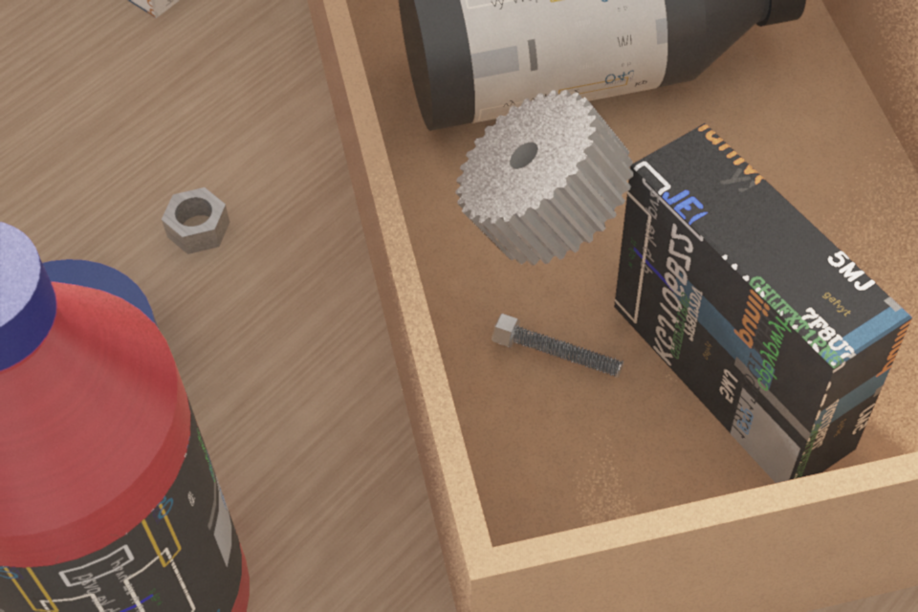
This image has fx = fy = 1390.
The camera is separated from the bolt at pixel [553, 346] by four hundred forty-four millimetres.
The camera is separated from the nut at pixel [190, 208] by four hundred eighty-six millimetres.
The camera is separated from the spot at [545, 371] by four hundred forty-six millimetres.
